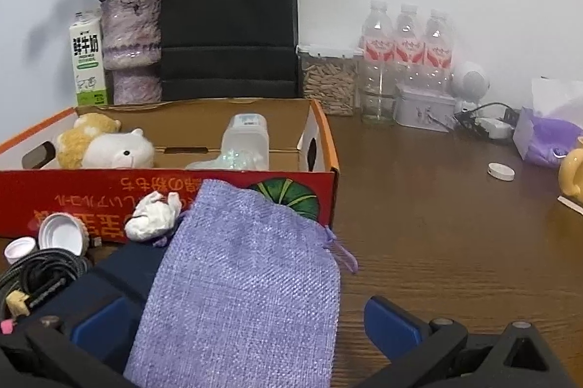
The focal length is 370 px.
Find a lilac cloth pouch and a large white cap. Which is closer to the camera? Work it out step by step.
Lilac cloth pouch: at (242, 289), depth ≈ 18.8 cm
Large white cap: at (62, 233), depth ≈ 26.1 cm
Compare the depths: 18.8 < 26.1
Closer: lilac cloth pouch
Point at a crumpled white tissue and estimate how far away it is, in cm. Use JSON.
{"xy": [153, 219], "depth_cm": 22.0}
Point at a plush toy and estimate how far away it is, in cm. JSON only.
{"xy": [105, 147], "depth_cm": 37.9}
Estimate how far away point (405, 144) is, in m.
0.507
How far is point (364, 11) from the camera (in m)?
0.625
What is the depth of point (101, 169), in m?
0.243
